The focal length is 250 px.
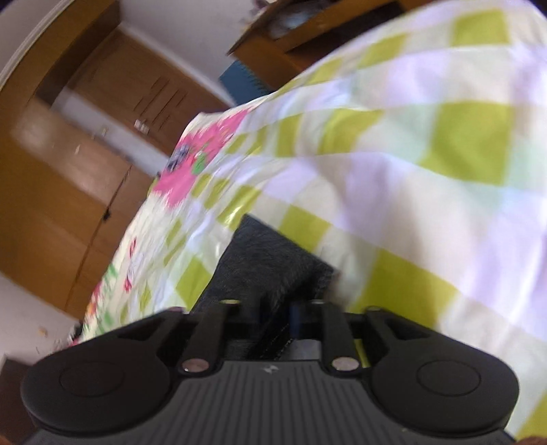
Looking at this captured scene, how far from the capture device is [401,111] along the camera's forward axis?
0.146 meters

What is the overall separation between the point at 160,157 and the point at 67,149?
97.0 centimetres

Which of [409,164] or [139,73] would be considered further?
[139,73]

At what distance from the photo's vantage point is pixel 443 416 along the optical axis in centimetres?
3.3

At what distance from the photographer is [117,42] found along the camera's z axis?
1748mm

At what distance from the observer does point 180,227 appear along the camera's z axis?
41.0cm

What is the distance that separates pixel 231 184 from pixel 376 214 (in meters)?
0.225

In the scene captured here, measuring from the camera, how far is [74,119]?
5.923ft

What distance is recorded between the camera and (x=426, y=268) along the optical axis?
0.314 feet

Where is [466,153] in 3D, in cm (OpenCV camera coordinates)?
(9.8, -4.0, 9.7)

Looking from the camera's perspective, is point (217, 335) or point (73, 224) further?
point (73, 224)

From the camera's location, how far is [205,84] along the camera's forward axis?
2.325 m

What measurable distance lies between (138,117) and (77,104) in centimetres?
72.6

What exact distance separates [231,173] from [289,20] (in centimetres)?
84.4

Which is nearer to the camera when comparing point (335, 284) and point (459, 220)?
point (459, 220)

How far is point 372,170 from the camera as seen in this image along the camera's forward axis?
0.150 meters

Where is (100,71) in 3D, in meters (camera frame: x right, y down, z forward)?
(-1.756, -1.638, 1.779)

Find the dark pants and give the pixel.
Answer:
(269, 259)
